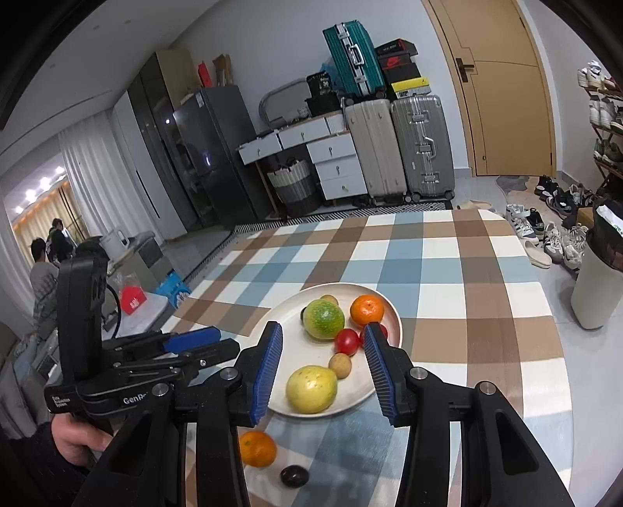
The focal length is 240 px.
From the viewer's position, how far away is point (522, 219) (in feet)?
2.99

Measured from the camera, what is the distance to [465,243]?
378mm

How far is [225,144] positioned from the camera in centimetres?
202.0

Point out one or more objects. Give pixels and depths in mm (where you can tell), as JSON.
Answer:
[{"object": "checked tablecloth", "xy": [447, 273], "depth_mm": 335}, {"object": "loose mandarin", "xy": [257, 448], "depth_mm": 175}, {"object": "yellow fruit", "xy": [311, 389], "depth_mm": 206}, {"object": "small dark fruit", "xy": [294, 475]}]

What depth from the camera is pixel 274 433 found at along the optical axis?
215 mm

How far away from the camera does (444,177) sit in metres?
1.62

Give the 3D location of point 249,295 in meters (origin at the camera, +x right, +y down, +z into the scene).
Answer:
(-0.146, 0.049, 0.456)

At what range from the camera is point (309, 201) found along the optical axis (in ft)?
7.21

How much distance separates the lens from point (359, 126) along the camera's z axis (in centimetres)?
153.9

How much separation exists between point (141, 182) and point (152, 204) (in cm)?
42.2

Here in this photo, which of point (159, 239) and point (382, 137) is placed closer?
point (382, 137)

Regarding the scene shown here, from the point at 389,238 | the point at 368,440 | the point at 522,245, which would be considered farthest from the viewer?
the point at 389,238

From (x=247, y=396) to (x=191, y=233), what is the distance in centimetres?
390.0

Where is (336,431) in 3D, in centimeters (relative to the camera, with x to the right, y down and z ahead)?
(1.4, 16.3, 20.2)

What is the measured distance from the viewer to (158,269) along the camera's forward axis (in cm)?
171.8

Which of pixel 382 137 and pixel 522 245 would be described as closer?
pixel 522 245

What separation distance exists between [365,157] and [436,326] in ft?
5.67

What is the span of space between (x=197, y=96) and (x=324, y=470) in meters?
2.78
